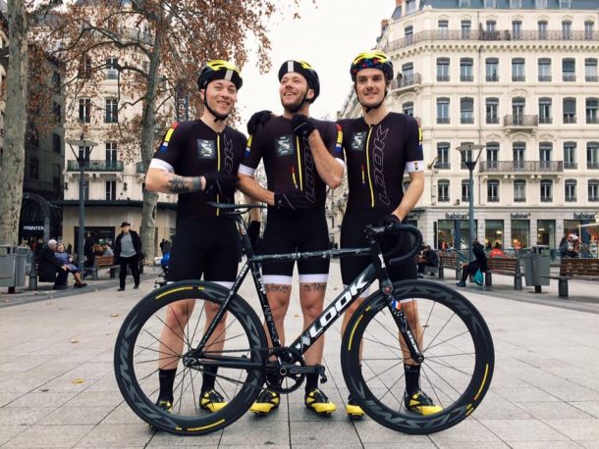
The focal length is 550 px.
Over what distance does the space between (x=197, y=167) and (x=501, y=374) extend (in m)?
3.02

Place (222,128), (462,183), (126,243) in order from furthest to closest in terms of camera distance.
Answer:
(462,183), (126,243), (222,128)

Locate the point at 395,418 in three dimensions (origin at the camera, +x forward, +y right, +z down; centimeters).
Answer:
(299, 52, 105)

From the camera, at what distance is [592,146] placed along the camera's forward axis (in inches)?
1788

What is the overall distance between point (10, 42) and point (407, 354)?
13579mm

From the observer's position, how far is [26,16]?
1352cm

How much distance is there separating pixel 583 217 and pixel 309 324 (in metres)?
47.3

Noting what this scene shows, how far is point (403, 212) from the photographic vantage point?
10.9 feet

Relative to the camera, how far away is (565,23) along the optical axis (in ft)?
154

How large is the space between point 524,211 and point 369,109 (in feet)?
148

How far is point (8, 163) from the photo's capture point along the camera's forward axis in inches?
525

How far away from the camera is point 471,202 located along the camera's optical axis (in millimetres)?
19094

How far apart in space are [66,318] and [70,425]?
225 inches

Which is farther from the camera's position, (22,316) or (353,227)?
(22,316)

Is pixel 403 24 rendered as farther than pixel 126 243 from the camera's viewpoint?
Yes

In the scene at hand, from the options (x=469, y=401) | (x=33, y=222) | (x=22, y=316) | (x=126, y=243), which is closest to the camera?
(x=469, y=401)

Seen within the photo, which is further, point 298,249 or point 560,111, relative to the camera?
point 560,111

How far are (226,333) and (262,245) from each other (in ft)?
1.91

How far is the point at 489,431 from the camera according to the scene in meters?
3.10

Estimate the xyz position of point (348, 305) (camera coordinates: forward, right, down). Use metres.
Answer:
(3.11, 0.27, 0.46)

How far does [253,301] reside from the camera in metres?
5.25

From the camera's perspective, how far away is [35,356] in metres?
5.38

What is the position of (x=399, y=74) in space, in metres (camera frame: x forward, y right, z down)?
(47.62, 8.59, -12.99)
